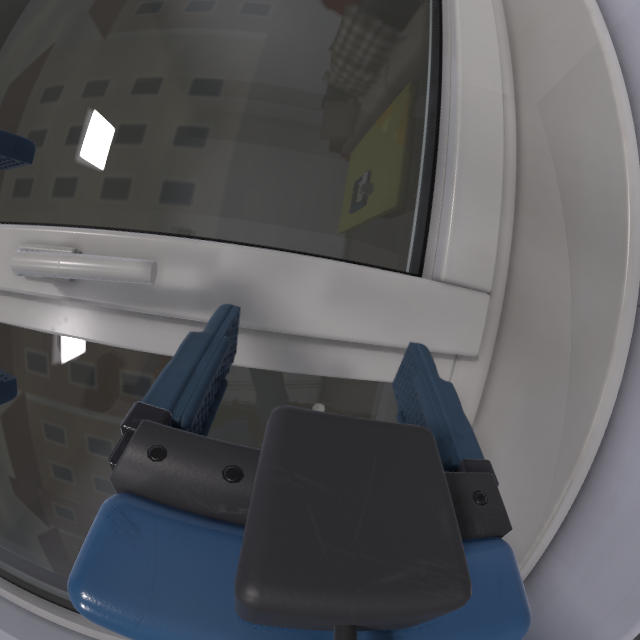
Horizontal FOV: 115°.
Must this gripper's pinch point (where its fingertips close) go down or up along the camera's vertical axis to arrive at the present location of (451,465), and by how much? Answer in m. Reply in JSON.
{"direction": "down", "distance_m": 0.032}

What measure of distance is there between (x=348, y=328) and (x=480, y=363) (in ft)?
0.530

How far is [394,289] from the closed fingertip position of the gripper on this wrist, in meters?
0.120

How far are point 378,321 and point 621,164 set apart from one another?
253mm

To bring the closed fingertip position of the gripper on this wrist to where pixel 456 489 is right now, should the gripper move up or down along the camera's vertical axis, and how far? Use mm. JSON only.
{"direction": "down", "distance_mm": 29}

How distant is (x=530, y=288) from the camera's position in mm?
265

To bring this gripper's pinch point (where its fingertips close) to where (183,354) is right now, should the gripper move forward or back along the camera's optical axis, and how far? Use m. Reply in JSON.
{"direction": "back", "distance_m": 0.051}

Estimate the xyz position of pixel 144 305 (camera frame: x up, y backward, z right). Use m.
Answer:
(0.011, -0.222, -0.136)

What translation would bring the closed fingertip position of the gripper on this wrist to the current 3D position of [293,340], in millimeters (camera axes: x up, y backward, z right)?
(-3, -111, -23)

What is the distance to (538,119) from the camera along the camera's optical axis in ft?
0.792

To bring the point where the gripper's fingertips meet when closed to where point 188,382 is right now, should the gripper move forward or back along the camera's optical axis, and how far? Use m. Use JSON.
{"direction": "back", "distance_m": 0.061}

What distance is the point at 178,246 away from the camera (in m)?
0.220

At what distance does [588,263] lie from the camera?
196 mm

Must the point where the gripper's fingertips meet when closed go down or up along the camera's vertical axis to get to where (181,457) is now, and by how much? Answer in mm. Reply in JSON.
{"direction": "down", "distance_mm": 16}

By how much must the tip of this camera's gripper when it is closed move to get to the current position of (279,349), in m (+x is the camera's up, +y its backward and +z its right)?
(-0.011, -0.110, -0.035)

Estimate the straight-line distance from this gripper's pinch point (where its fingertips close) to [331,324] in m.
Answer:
0.093

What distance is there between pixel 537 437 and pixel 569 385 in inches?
2.23

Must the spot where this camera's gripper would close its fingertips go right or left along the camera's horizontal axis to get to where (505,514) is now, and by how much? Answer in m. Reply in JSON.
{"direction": "right", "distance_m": 0.047}

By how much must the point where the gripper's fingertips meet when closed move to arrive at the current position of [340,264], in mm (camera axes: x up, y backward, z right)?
(57, -87, 15)

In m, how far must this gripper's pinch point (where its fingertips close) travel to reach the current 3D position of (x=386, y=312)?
0.114
